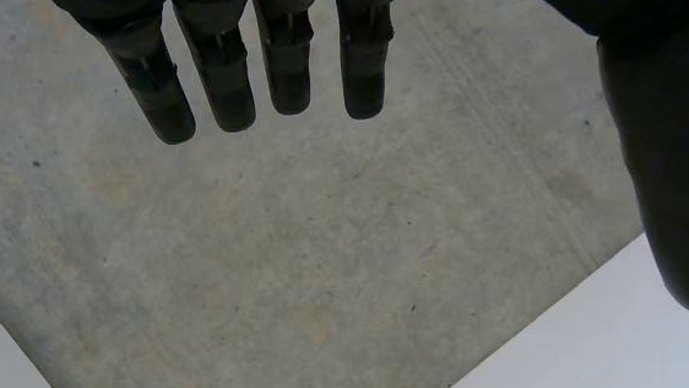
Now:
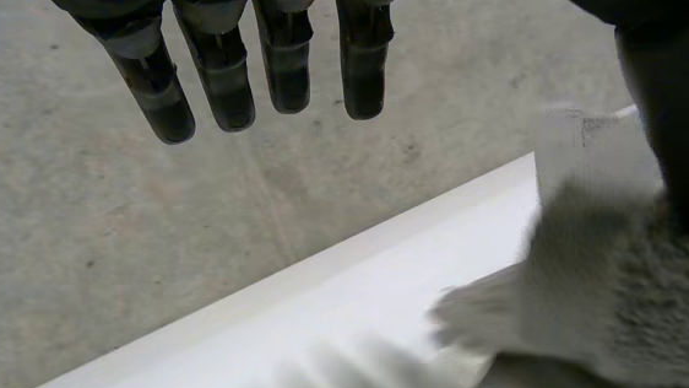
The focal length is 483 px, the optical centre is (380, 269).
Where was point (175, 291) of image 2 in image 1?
[491, 320]
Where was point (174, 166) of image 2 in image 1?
[468, 198]
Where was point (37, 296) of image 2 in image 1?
[377, 347]
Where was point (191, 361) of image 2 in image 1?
[617, 372]
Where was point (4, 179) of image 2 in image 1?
[335, 245]
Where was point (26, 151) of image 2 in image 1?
[347, 215]
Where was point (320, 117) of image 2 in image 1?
[589, 115]
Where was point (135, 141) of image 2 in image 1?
[431, 183]
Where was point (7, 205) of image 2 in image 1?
[341, 267]
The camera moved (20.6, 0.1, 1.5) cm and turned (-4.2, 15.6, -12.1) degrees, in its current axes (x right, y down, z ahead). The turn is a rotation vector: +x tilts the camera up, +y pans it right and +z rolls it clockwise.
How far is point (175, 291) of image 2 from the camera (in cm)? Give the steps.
In image 1: (491, 320)
Lens distortion: small
Corrected for the turn = (491, 320) rotated by (4.2, -15.6, 12.1) degrees = (349, 292)
Parallax in x = 349 - 175 = 174 px
Pixels from centre = 349 - 380 = -31 px
Depth = (focal length * move right - pixels from centre * move ahead) / parallax = (483 * 20.6 - (-31) * 1.5) / 174 = (9949.8 - (-46.5)) / 174 = 9996.3 / 174 = 57.4 cm
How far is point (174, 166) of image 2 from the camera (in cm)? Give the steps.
In image 1: (468, 198)
Lens distortion: small
Corrected for the turn = (468, 198) rotated by (4.2, -15.6, 12.1) degrees = (353, 169)
Parallax in x = 353 - 174 = 179 px
Pixels from centre = 353 - 380 = -27 px
Depth = (focal length * move right - pixels from centre * move ahead) / parallax = (483 * 20.6 - (-27) * 1.5) / 179 = (9949.8 - (-40.5)) / 179 = 9990.3 / 179 = 55.8 cm
